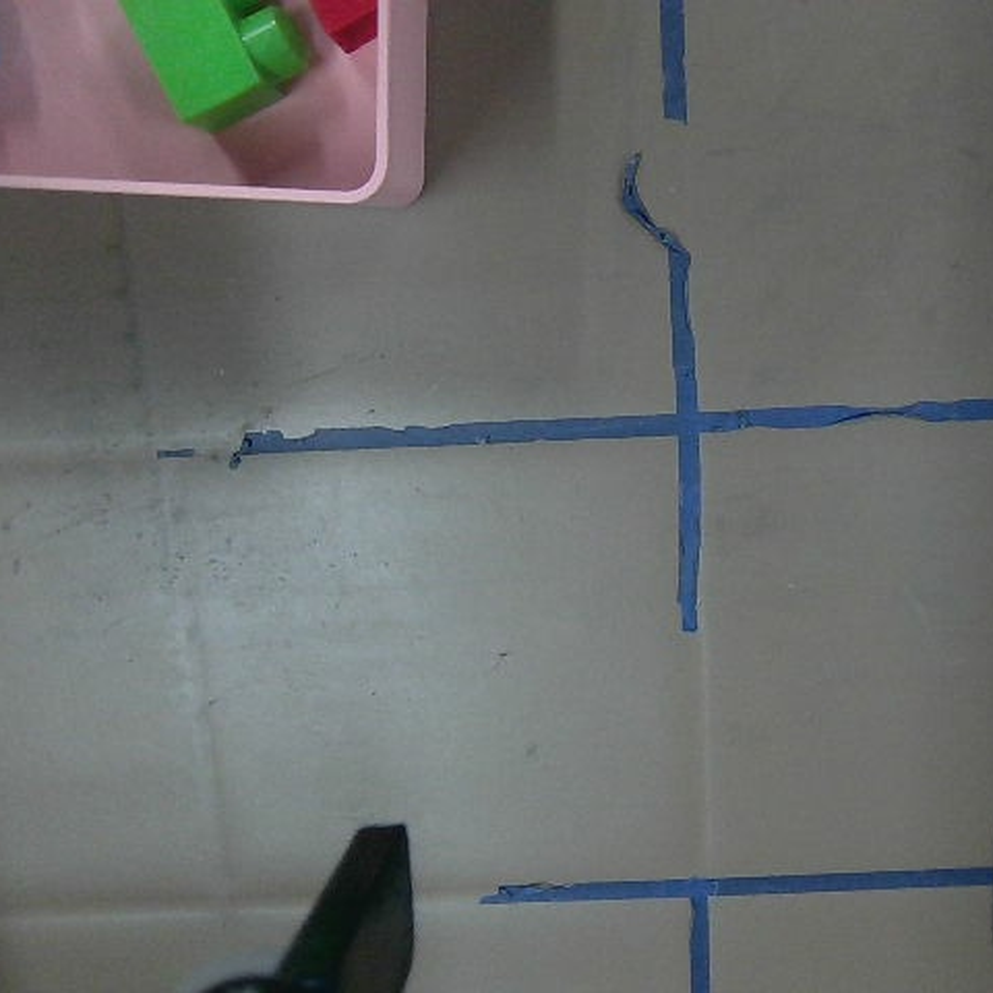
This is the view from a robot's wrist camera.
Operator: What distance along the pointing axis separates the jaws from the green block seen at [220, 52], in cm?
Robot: About 24.5 centimeters along the axis.
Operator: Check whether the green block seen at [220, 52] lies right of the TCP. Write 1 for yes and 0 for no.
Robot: 0
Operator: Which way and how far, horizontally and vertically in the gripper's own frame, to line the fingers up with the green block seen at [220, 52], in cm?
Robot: You'd move 17.7 centimeters to the left and 21.6 centimeters up.
